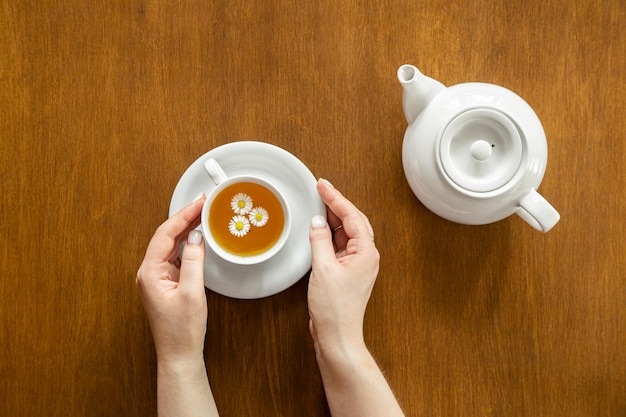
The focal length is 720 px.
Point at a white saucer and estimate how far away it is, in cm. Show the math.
Location: (295, 198)
Edges: (249, 142), (267, 294)
Apparent size = sqrt((267 - 249)^2 + (294 - 142)^2) = 153 px
Actual size ≈ 15.1 cm
Depth = focal length * actual size / apparent size = 720 * 15.1 / 153 = 71.1 cm
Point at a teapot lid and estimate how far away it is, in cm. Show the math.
Location: (481, 150)
Edges: (454, 182), (508, 117)
Apparent size = sqrt((508 - 454)^2 + (182 - 117)^2) = 85 px
Actual size ≈ 7.7 cm
Depth = focal length * actual size / apparent size = 720 * 7.7 / 85 = 65.2 cm
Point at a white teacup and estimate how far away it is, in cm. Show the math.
Location: (244, 217)
Edges: (208, 159), (269, 258)
Apparent size = sqrt((269 - 208)^2 + (258 - 159)^2) = 116 px
Actual size ≈ 11.3 cm
Depth = focal length * actual size / apparent size = 720 * 11.3 / 116 = 70.1 cm
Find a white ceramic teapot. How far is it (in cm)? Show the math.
Location: (474, 151)
Edges: (398, 77), (550, 227)
Apparent size = sqrt((550 - 398)^2 + (227 - 77)^2) = 214 px
Actual size ≈ 19.6 cm
Depth = focal length * actual size / apparent size = 720 * 19.6 / 214 = 65.9 cm
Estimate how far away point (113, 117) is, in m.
0.743
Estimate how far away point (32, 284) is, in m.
0.746
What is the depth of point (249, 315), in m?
0.745
